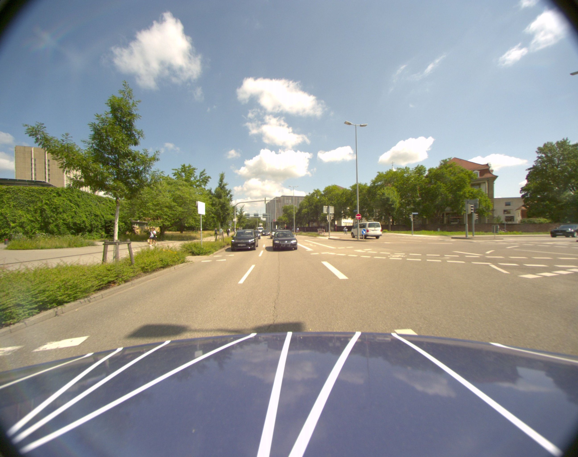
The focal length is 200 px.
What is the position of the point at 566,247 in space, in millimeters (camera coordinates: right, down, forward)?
(16809, 1013, 12338)

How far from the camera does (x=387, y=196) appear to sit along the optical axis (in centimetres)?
4342

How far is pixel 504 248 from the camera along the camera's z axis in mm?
12546

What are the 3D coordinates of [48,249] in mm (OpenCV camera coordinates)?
(-16899, 1298, 14168)

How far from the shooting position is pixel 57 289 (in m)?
4.17

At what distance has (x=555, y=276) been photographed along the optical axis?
608 centimetres

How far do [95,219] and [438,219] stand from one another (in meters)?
71.1

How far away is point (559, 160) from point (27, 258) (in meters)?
91.5

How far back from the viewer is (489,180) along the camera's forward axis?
2243 inches

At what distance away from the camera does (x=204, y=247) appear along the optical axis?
43.2 ft

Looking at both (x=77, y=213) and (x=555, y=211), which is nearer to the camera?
(x=77, y=213)

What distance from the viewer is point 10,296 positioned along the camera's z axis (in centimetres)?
367

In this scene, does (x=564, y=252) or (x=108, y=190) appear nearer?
(x=108, y=190)

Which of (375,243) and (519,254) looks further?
(375,243)

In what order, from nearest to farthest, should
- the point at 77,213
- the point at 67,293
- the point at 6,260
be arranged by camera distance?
1. the point at 67,293
2. the point at 6,260
3. the point at 77,213

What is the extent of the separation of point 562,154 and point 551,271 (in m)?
73.8

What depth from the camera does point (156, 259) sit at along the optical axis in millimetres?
7884

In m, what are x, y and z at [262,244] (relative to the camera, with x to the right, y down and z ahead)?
(-2.97, 1.48, 22.08)

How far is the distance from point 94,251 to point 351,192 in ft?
214

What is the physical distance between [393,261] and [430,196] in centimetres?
5877

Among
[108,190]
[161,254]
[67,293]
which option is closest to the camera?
[67,293]

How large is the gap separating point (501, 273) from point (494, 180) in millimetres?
72203

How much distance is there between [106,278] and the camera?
5345 millimetres
